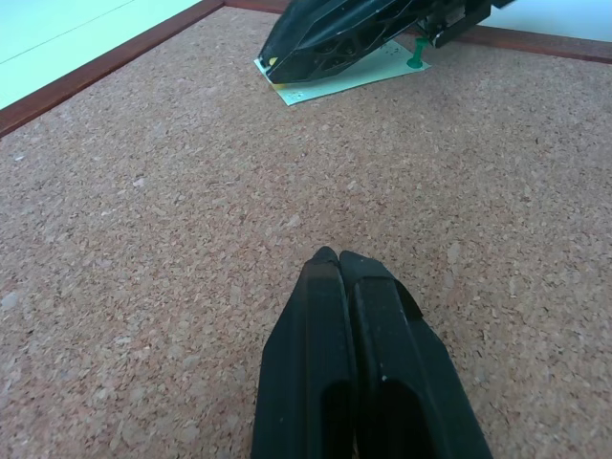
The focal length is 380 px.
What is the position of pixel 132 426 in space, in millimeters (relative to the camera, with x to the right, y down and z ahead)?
(-39, 44, 85)

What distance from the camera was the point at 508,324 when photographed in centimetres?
9.6

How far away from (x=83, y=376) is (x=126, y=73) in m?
0.164

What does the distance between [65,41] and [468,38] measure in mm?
259

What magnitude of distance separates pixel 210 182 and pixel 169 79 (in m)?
0.086

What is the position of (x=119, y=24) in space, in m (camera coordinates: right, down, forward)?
(-0.135, -0.151, 0.270)

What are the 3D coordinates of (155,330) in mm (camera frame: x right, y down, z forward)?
(-40, 26, 100)

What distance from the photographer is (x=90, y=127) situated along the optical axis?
16.5 cm

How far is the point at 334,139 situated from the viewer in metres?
0.149

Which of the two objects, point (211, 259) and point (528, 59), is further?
point (528, 59)

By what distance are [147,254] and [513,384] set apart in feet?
0.347

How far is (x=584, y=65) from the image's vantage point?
0.580 ft

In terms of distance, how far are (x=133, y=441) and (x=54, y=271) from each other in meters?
0.061

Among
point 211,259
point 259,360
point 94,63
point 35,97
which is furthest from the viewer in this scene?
point 94,63

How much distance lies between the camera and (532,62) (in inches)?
7.13

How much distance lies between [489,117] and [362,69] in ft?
0.212

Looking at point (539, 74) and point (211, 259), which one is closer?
point (211, 259)

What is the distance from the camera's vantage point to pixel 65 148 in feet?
0.510

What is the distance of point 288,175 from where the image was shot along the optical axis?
137 mm

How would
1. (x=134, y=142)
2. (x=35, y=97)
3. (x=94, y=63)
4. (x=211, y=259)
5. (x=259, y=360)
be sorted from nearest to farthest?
1. (x=259, y=360)
2. (x=211, y=259)
3. (x=134, y=142)
4. (x=35, y=97)
5. (x=94, y=63)

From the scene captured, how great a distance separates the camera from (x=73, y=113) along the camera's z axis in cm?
17.4

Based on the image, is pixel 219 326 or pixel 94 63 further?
pixel 94 63

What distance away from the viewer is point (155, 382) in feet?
0.298
